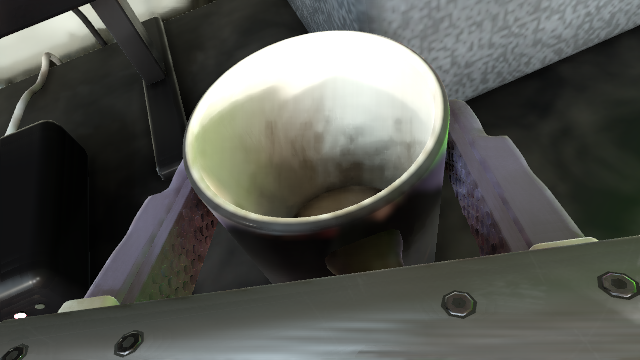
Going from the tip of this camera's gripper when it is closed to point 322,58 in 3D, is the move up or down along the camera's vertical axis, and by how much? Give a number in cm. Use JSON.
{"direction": "up", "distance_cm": 3.2}

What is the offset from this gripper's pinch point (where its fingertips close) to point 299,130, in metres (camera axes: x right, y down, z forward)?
(-0.011, -0.009, 0.024)

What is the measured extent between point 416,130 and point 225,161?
69 millimetres

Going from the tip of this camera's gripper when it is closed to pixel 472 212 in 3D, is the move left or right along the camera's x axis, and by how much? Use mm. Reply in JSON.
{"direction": "right", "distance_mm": 38}

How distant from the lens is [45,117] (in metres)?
0.331

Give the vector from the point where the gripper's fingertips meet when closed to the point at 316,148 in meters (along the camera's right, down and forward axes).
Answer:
(-0.004, -0.002, 0.035)

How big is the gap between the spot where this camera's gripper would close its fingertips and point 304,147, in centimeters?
3.4

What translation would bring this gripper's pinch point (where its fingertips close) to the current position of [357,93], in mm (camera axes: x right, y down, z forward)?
(13, -22, 8)

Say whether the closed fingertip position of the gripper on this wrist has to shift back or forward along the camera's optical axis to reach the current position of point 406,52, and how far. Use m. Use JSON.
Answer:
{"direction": "back", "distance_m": 0.023}

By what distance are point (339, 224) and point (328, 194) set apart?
113mm

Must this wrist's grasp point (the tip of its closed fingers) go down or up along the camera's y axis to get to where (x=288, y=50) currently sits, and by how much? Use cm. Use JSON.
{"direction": "up", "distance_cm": 3.4}

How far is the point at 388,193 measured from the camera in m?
0.100

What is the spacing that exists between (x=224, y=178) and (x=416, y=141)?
0.071 meters

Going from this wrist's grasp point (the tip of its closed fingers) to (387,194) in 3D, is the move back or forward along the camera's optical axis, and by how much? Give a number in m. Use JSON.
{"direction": "back", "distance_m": 0.053}

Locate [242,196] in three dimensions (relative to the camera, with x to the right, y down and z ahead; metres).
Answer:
(-0.030, 0.006, 0.160)

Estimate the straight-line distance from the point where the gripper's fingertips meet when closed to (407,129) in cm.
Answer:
3.2

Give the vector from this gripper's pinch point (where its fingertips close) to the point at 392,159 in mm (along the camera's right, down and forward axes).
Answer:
(30, 3, 29)

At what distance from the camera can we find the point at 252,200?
0.169 metres

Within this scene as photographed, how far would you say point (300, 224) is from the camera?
0.100m

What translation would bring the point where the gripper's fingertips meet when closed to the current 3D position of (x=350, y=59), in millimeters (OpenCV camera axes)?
(9, -31, -5)
